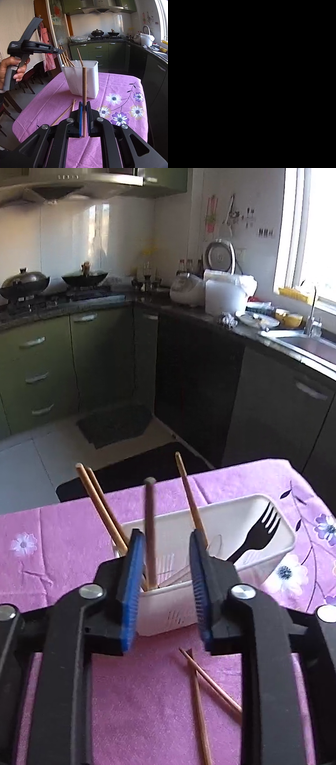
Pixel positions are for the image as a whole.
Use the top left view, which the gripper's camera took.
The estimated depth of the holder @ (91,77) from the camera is 0.285 metres.
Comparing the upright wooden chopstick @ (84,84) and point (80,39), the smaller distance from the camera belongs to the upright wooden chopstick @ (84,84).
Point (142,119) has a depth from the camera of 0.218 metres.
